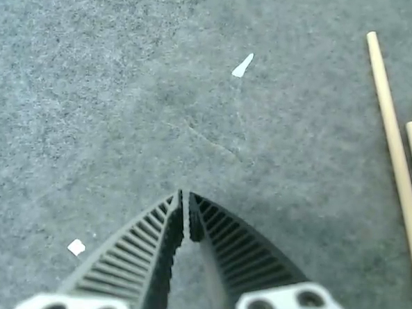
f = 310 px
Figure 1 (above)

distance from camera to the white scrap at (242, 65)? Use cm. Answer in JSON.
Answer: {"value_cm": 16.7}
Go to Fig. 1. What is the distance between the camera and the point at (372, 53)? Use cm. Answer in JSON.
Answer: {"value_cm": 16.5}
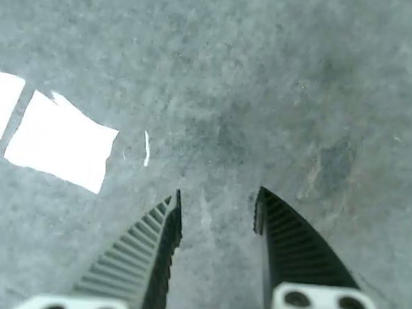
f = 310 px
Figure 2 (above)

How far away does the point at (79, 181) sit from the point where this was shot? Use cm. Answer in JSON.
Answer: {"value_cm": 14.5}
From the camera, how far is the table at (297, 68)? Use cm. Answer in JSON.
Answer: {"value_cm": 13.6}
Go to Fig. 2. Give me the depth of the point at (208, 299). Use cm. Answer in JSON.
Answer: {"value_cm": 17.0}
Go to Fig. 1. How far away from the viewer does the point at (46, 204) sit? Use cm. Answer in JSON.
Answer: {"value_cm": 15.2}
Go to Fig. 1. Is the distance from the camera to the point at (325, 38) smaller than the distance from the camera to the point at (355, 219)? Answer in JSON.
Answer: {"value": false}
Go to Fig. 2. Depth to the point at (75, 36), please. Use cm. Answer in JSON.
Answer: {"value_cm": 12.7}
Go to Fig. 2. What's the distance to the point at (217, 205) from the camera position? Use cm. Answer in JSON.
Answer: {"value_cm": 15.3}
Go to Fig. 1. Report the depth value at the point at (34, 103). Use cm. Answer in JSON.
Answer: {"value_cm": 16.5}
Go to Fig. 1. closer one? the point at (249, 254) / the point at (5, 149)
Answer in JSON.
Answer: {"value": "point at (249, 254)"}
